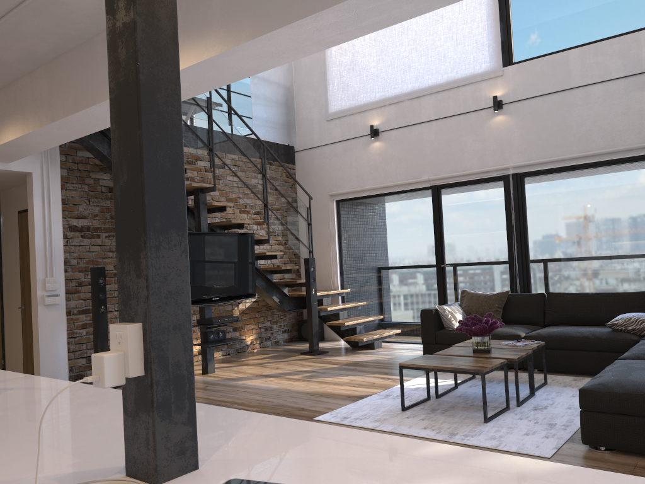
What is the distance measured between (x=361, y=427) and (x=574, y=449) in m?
1.30

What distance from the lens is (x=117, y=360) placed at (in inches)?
39.5

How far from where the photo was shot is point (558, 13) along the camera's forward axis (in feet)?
20.4

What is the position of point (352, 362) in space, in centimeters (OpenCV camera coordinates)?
(33, 125, 623)

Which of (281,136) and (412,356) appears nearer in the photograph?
(412,356)

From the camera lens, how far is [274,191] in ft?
22.1

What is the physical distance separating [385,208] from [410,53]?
2.05 meters

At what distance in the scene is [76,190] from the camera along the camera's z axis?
19.0 ft

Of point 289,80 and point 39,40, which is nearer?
point 39,40

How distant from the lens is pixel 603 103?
5898 millimetres

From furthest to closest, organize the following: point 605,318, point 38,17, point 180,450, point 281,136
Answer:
point 281,136
point 605,318
point 38,17
point 180,450

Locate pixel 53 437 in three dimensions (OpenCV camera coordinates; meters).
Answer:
(-0.66, 0.46, 1.36)

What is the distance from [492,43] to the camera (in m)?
6.62

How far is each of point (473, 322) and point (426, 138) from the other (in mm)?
3480

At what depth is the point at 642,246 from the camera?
576 centimetres

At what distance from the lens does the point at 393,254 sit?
24.9 feet

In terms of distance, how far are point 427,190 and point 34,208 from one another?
14.9ft

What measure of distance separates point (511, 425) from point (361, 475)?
290 cm

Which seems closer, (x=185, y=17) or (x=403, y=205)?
(x=185, y=17)

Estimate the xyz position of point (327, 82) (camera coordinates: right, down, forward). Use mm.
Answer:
(78, -2446, 8149)

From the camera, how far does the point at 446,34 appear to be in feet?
22.9

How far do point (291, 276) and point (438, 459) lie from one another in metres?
7.30

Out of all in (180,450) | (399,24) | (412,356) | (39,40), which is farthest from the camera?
(399,24)
